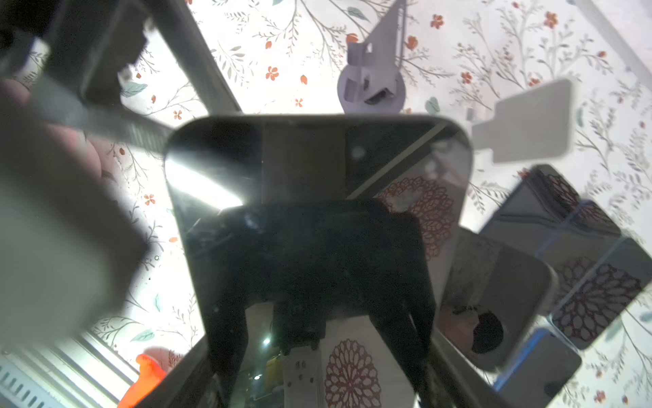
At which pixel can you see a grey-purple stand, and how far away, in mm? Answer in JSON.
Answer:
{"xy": [370, 82], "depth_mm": 217}

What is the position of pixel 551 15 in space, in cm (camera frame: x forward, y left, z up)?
(28.7, -28.8, 21.6)

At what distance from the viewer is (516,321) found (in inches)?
5.02

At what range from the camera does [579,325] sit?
30.6 centimetres

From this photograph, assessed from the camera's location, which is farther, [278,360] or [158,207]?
[158,207]

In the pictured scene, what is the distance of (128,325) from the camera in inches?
11.42

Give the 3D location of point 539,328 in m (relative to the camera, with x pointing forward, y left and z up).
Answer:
(0.310, -0.293, -0.167)

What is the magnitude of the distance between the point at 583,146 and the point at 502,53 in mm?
158

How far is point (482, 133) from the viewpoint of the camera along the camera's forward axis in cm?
25.4

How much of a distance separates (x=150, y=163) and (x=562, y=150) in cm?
41.7

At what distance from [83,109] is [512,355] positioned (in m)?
0.220

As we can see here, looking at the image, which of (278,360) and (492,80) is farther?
(492,80)

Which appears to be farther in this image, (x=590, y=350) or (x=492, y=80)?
(x=590, y=350)

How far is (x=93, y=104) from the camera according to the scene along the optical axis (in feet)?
0.255

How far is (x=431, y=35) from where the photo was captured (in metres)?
0.283

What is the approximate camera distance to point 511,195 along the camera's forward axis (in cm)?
29.5

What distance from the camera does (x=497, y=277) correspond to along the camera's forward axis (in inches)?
5.66

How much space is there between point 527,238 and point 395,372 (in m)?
0.333
